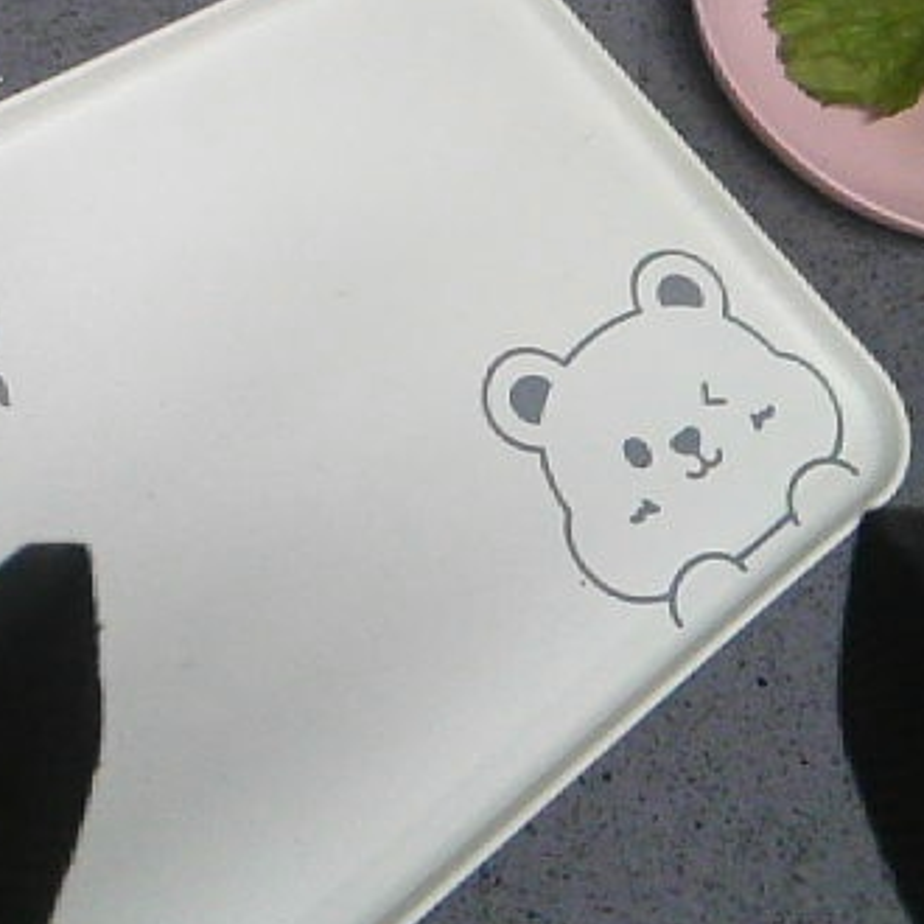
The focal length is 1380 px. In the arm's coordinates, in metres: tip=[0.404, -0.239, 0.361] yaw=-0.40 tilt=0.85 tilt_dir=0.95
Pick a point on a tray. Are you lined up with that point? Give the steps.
Tray: pixel (337, 306)
Going straight down, the gripper lands at: (178, 825)
Error right in the image ~ 0.037 m
Error up in the image ~ 0.155 m
Image right, in the arm's axes = (cos(yaw), sin(yaw)) = (cos(-0.40), sin(-0.40)) = (0.921, -0.389)
Image up, in the arm's axes = (-sin(yaw), cos(yaw)) = (0.389, 0.921)
Move = error right * image right + error up * image up = 0.037 * (0.921, -0.389) + 0.155 * (0.389, 0.921) = (0.094, 0.128) m
Target = tip + move = (0.404, -0.239) + (0.094, 0.128) = (0.498, -0.111) m
Distance to move = sqrt(0.094**2 + 0.128**2) = 0.159 m
Lined up (within 0.02 m)? 0.159 >= 0.02, so no
